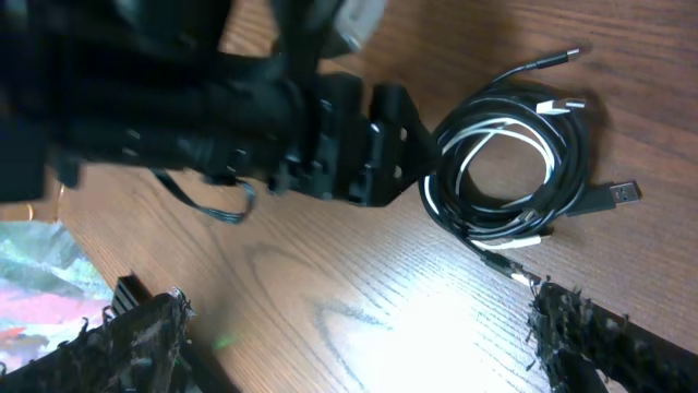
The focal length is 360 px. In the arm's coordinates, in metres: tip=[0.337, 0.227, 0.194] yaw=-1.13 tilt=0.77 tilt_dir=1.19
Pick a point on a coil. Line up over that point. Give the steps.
Coil: pixel (513, 164)
Where the gripper would land: (496, 265)
Offset right in the image ≈ 0.015 m
Offset up in the image ≈ 0.074 m
Image right, in the arm's axes = (cos(yaw), sin(yaw)) = (cos(-1.13), sin(-1.13)) = (0.427, -0.904)
Image up, in the arm's axes = (-sin(yaw), cos(yaw)) = (0.904, 0.427)
Move = offset right * image right + offset up * image up = 0.015 * (0.427, -0.904) + 0.074 * (0.904, 0.427) = (0.073, 0.018) m
New position = tip + move = (0.337, 0.227) + (0.073, 0.018) = (0.410, 0.245) m
Length of the move = sqrt(0.073^2 + 0.018^2) = 0.075 m
Already lined up (within 0.02 m)? 0.075 >= 0.02, so no
